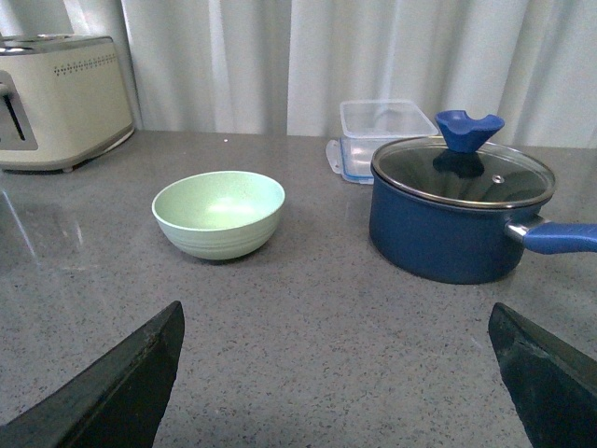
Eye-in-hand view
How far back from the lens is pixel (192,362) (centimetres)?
~26.8 cm
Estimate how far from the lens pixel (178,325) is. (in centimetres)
~9.5 cm
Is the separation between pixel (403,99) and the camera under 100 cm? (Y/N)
Y
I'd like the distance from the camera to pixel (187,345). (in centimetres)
~28.0 cm
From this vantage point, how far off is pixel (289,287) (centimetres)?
~33.9 cm
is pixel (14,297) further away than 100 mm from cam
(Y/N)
Y
